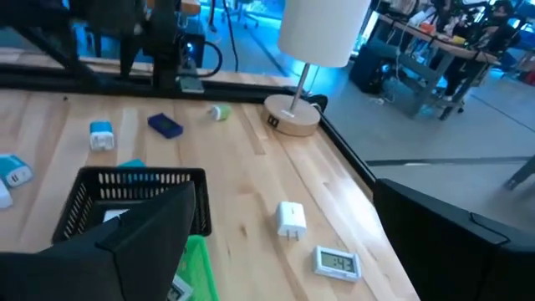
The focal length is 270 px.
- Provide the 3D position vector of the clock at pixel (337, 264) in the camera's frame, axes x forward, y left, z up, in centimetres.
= (36.5, -9.6, -15.5)
